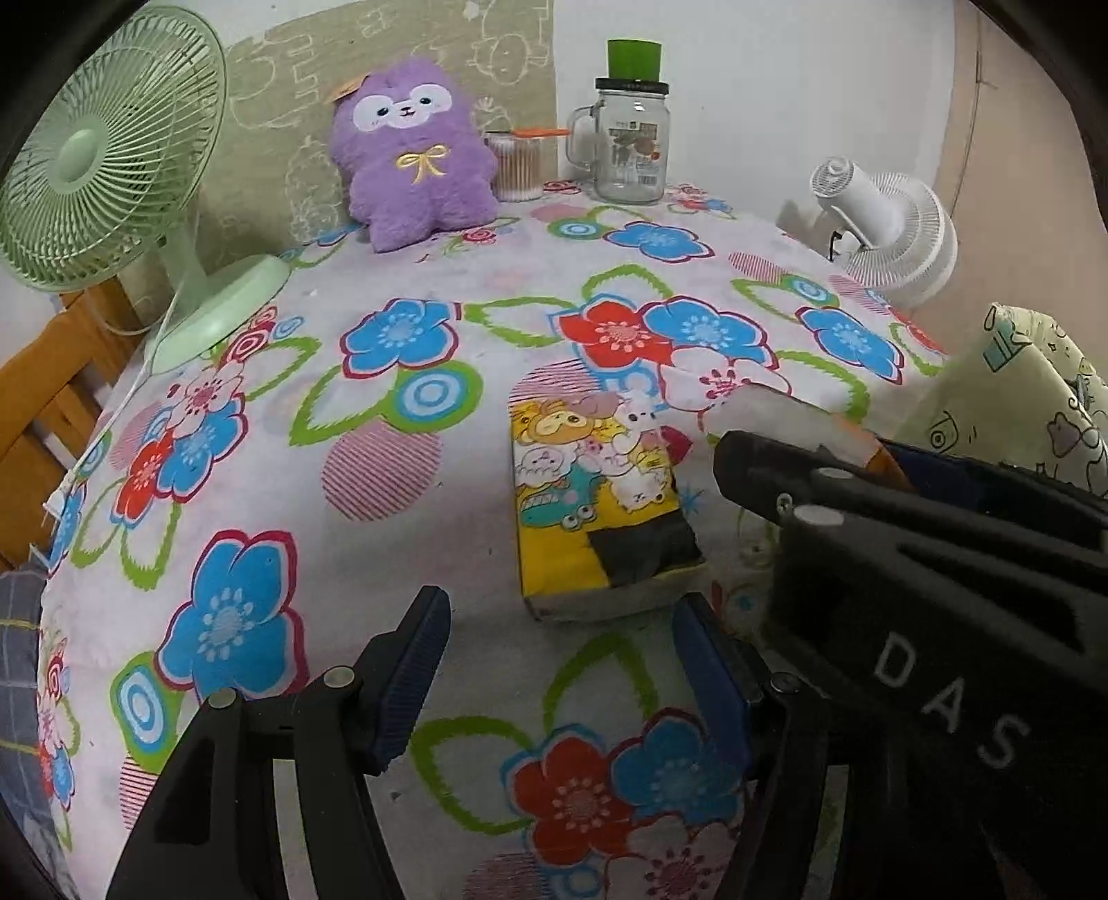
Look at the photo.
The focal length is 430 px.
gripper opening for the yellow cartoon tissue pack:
1.9 in
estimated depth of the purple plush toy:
10.3 in
